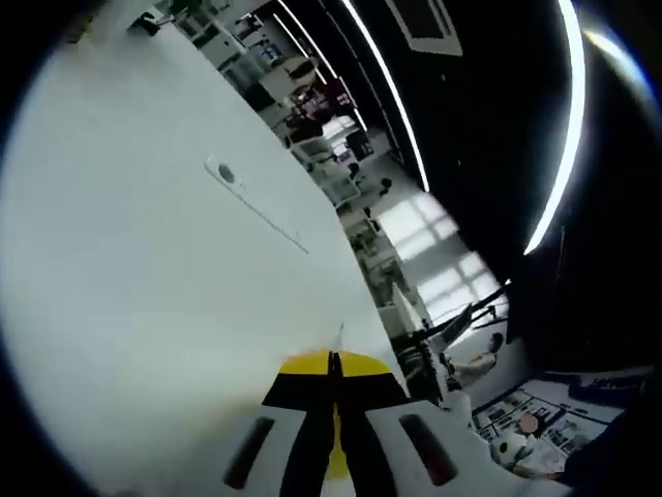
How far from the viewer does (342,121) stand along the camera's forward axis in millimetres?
5955

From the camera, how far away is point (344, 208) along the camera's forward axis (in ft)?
12.358

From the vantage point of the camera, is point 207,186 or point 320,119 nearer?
point 207,186

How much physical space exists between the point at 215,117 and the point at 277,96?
2203 mm

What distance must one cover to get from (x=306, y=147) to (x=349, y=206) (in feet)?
4.849

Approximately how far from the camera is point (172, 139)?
0.218 metres

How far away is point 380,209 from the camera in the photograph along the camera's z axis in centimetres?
585.9

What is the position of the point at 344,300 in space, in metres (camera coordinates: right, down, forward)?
(0.024, 0.132, 0.546)

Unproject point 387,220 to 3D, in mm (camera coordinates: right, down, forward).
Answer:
(1370, -755, 5667)

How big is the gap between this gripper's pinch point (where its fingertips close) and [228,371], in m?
0.116

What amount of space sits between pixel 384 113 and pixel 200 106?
5.795 meters

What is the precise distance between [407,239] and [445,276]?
1336mm

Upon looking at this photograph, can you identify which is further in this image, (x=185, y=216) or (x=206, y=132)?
(x=206, y=132)

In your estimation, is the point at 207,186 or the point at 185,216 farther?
the point at 207,186

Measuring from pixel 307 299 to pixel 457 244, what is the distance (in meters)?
5.225

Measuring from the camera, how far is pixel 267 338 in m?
0.232

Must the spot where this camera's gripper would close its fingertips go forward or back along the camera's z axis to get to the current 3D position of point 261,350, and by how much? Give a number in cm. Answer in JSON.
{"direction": "forward", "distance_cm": 8.8}

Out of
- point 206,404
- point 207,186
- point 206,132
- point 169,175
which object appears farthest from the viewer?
point 206,132

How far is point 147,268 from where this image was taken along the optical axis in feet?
0.435

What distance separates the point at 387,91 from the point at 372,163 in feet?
8.678

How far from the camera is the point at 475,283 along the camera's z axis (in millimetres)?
4172

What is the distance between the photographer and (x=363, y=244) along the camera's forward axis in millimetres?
4656

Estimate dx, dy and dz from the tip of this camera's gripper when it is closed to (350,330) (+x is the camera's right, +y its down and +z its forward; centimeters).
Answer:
(3.5, 13.3, 34.2)

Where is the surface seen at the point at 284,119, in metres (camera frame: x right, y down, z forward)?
(-0.677, -1.727, 2.526)

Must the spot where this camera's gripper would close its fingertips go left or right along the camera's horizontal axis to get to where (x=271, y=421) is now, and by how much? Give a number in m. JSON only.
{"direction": "left", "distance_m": 0.017}

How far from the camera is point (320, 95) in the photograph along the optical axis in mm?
2602

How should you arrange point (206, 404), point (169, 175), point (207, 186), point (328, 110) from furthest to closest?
point (328, 110) > point (207, 186) > point (169, 175) > point (206, 404)
